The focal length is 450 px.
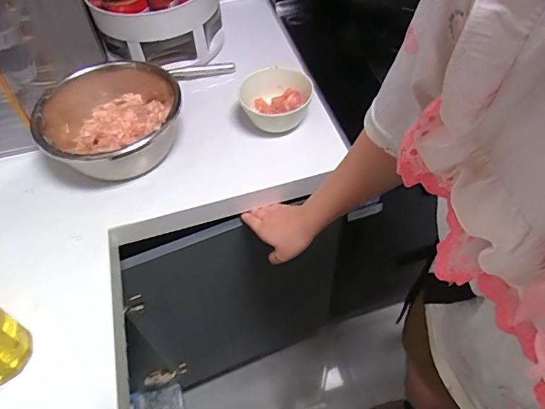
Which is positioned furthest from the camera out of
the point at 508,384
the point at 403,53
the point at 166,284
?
the point at 166,284

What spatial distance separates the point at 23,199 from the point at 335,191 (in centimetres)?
49.8

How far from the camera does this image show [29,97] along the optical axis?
0.825 m

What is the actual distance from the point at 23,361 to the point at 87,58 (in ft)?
2.157

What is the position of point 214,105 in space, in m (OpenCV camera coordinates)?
(-0.109, -0.185, 0.837)

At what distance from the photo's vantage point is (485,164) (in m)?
0.269

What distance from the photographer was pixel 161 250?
729 millimetres

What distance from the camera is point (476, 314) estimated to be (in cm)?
39.4

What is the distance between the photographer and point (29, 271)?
62.1 centimetres

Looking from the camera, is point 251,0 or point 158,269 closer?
point 158,269

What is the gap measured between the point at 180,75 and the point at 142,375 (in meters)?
0.698

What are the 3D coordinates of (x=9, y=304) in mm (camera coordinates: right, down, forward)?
(-346, 132, 588)

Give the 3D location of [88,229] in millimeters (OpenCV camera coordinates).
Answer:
(-278, 38, 676)

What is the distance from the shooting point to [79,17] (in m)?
0.875

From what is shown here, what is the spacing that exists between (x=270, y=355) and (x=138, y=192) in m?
0.809

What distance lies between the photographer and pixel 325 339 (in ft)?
4.565

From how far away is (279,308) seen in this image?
1030 mm

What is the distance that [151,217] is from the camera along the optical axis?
0.716 meters

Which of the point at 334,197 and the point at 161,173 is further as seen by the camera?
the point at 161,173

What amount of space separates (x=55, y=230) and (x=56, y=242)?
1.9 cm

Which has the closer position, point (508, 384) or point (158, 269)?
point (508, 384)

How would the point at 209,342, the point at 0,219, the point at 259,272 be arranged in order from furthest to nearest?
the point at 209,342 → the point at 259,272 → the point at 0,219

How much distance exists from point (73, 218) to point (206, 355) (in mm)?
532
